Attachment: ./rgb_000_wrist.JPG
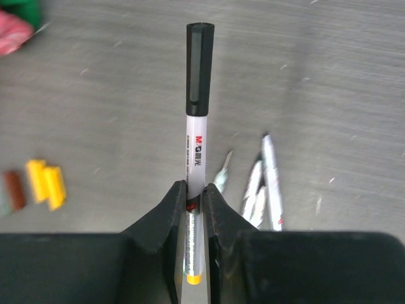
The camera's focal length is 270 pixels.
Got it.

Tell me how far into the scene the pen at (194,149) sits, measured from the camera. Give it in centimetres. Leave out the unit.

13.4

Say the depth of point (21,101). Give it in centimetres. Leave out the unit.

26.9

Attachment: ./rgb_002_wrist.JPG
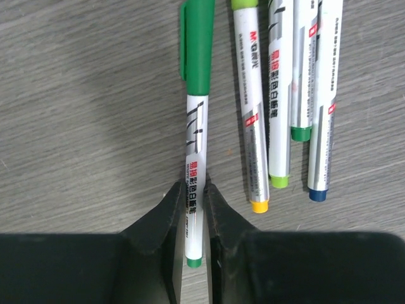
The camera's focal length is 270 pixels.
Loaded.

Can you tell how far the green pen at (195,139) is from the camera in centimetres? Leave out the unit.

13.0

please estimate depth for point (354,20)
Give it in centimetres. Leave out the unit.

12.5

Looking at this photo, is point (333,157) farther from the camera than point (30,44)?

Yes.

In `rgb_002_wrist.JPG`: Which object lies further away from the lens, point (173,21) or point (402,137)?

point (402,137)

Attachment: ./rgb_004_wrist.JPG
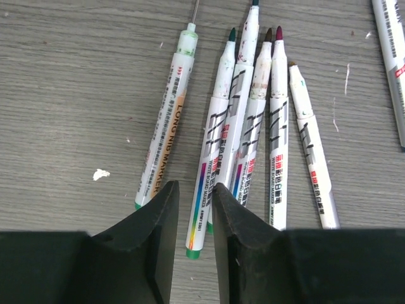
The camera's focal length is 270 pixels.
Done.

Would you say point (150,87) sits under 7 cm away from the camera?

No.

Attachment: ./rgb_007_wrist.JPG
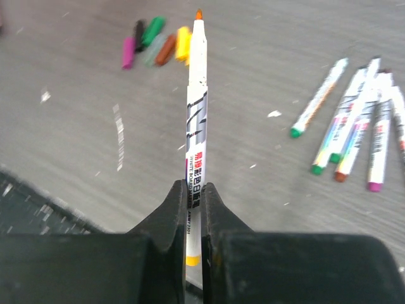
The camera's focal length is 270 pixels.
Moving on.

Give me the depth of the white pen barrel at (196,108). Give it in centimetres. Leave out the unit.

12.5

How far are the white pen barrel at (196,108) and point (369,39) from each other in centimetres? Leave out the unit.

28.8

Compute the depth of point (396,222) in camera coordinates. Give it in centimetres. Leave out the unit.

25.2

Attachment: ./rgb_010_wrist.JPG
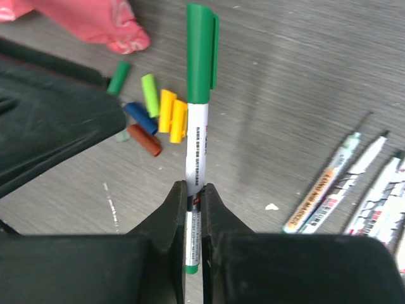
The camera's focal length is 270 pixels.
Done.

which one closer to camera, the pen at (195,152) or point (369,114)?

pen at (195,152)

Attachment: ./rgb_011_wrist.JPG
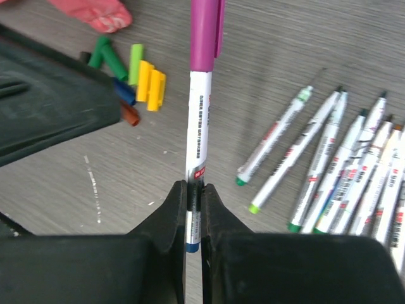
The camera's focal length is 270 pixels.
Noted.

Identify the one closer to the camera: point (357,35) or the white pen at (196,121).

white pen at (196,121)

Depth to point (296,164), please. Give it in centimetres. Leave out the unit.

24.8

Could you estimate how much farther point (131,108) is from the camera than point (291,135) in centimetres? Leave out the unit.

4.1

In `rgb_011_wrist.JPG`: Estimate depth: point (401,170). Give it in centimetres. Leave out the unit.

21.7

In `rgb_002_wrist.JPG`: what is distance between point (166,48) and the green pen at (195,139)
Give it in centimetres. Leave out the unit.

4.4

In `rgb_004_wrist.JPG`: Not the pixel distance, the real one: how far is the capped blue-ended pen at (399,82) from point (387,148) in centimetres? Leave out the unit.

4.0

